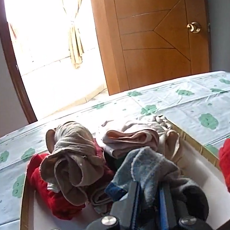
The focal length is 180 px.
the white tray at (224, 204) distance from lens ... 18.0 centimetres.
depth to the spot at pixel (218, 72) ... 68.5 centimetres.
the spot at pixel (110, 48) camera distance ... 139.9 centimetres.
the spot at pixel (45, 40) distance to camera ... 242.8 centimetres.
proximity winner the spot at pixel (224, 4) vs the spot at pixel (192, 6) ... The spot at pixel (224, 4).
